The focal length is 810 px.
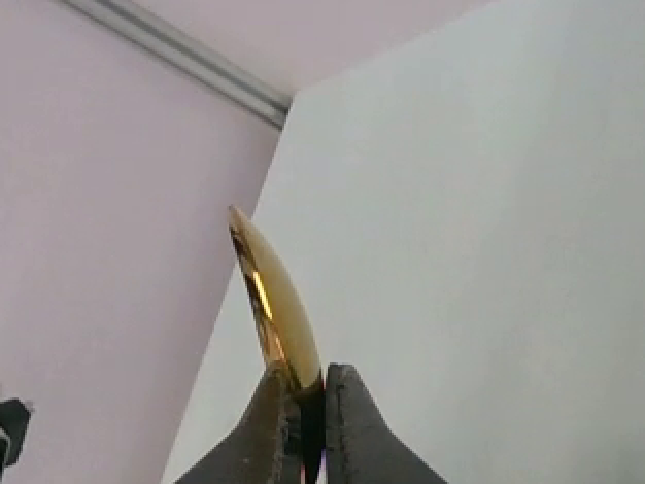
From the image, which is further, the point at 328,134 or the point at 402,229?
the point at 328,134

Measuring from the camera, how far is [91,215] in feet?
2.701

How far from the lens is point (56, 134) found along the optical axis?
814mm

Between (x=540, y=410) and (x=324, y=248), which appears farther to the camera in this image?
(x=324, y=248)

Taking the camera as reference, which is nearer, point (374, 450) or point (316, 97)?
point (374, 450)

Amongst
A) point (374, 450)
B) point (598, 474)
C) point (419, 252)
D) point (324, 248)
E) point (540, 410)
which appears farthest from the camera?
point (324, 248)

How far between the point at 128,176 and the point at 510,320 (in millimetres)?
490

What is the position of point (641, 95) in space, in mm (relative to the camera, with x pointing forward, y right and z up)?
(486, 191, 87)

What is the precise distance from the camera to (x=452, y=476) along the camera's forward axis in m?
0.476

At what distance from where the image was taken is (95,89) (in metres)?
0.842

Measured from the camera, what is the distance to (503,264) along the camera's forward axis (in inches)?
20.58

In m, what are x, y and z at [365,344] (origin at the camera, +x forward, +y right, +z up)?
(0.610, 0.033, -0.079)

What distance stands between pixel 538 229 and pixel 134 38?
519mm

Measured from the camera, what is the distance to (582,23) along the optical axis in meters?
0.560

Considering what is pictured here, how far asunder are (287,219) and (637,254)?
1.412 ft

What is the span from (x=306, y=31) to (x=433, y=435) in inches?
16.98

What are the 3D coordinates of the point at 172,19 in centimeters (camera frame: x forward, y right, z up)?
(82.7, -15.1, 22.3)

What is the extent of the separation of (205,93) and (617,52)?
50.5 centimetres

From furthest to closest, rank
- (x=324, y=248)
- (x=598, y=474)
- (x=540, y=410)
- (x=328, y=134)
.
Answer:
1. (x=328, y=134)
2. (x=324, y=248)
3. (x=540, y=410)
4. (x=598, y=474)

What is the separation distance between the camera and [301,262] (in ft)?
2.457

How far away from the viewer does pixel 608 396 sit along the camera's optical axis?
411 millimetres

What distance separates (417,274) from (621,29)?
213mm

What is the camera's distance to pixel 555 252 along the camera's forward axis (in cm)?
48.8
